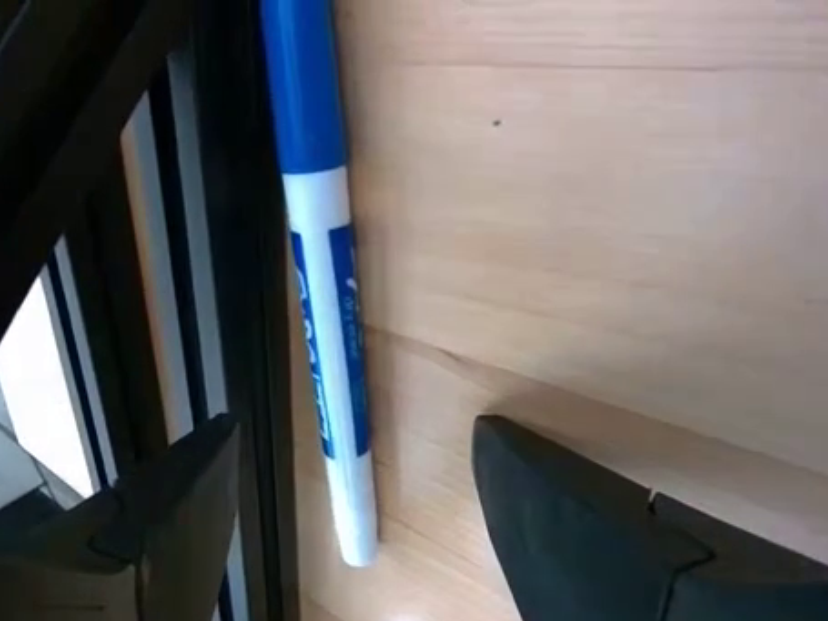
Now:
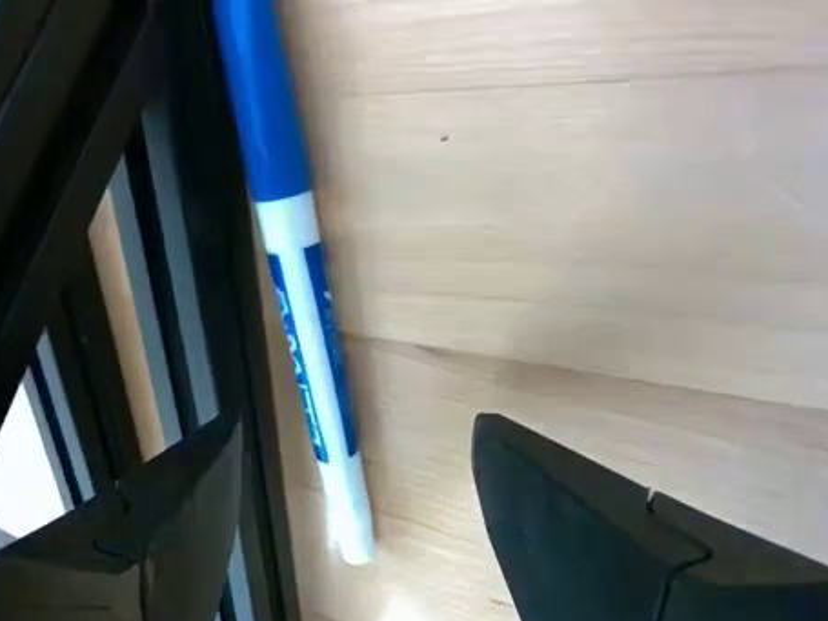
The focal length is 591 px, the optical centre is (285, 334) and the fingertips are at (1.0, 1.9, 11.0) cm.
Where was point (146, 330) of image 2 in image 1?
[164, 296]
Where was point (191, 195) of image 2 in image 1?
[218, 156]
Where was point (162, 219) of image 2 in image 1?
[184, 181]
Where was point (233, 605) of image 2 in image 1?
[230, 600]
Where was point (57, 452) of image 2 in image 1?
[86, 427]
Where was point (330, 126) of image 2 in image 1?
[371, 97]
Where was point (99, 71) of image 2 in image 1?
[118, 11]
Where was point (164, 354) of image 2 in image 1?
[179, 326]
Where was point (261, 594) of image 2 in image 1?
[258, 586]
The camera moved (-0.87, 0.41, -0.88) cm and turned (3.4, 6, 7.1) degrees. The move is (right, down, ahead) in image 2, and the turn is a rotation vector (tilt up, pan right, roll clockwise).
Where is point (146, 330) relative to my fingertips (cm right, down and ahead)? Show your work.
Match in image 1: (164, 296)
Lens distortion: small
Without the rotation = (164, 296) rotated by (-3.4, -6, -7.1) degrees = (96, 350)
Parallax in x = 96 - 146 = -50 px
Pixels from centre = 96 - 285 = -189 px
Depth = (focal length * move right - pixels from centre * move ahead) / parallax = (591 * (-0.87) - (-189) * (-0.88)) / (-50) = (-514.17 - 166.32) / (-50) = -680.49 / (-50) = 13.6 cm
Right of the camera = (x - centre x) * depth / focal length = (146 - 285) * 13.6 / 591 = -3.2 cm
Down from the camera = (y - centre y) * depth / focal length = (330 - 334) * 13.6 / 591 = -0.1 cm
From the fingertips = (right, down, depth) - fingertips = (-3.2, -0.1, 13.6) - (1.0, 1.9, 11.0) = (-4.2, -2.0, 2.6) cm
Is that point where the fingertips would close? no
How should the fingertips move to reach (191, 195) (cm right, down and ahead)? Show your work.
Match in image 1: (218, 156)
Lens distortion: small
Without the rotation = (218, 156) rotated by (-3.4, -6, -7.1) degrees = (136, 204)
Parallax in x = 136 - 191 = -55 px
Pixels from centre = 136 - 285 = -149 px
Depth = (focal length * move right - pixels from centre * move ahead) / parallax = (591 * (-0.87) - (-149) * (-0.88)) / (-55) = (-514.17 - 131.12) / (-55) = -645.29 / (-55) = 11.7 cm
Right of the camera = (x - centre x) * depth / focal length = (191 - 285) * 11.7 / 591 = -1.9 cm
Down from the camera = (y - centre y) * depth / focal length = (195 - 334) * 11.7 / 591 = -2.8 cm
From the fingertips = (right, down, depth) - fingertips = (-1.9, -2.8, 11.7) - (1.0, 1.9, 11.0) = (-2.9, -4.7, 0.7) cm
Is that point where the fingertips would close? no
